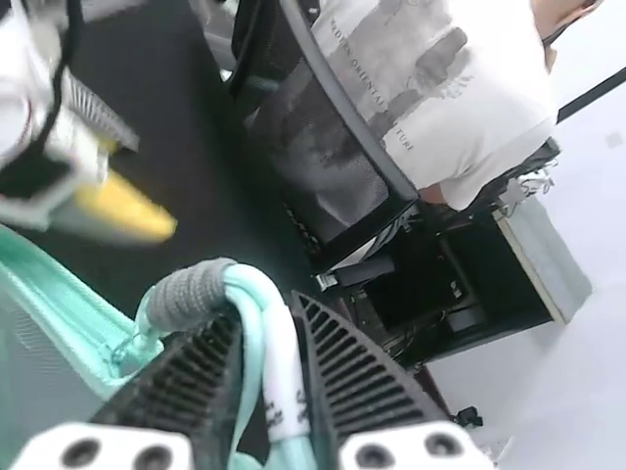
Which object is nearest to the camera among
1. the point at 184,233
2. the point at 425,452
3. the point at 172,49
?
the point at 425,452

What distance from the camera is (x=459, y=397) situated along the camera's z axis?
174.3cm

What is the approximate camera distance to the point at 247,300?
0.113 m

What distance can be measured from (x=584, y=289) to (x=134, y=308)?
1516 millimetres

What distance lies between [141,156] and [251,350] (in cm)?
48.6

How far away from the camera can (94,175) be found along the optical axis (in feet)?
0.704

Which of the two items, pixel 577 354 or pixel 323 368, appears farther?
pixel 577 354

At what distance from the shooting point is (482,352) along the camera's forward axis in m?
1.692

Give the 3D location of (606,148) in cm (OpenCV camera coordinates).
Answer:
(101.2, -27.2, 150.4)

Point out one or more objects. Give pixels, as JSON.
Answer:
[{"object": "black mesh chair", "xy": [323, 165]}, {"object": "grey cuff", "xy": [192, 291]}]

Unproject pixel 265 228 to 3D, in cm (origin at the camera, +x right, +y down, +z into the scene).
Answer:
(-5.9, 0.0, 62.4)

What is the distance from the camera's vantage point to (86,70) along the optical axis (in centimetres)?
55.4

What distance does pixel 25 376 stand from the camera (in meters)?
0.347

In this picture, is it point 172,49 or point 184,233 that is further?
point 172,49

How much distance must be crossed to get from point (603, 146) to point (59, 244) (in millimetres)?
1676

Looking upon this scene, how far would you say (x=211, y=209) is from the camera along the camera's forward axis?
573mm

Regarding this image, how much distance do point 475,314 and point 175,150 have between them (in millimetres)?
1228

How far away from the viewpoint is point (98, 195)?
0.715 feet
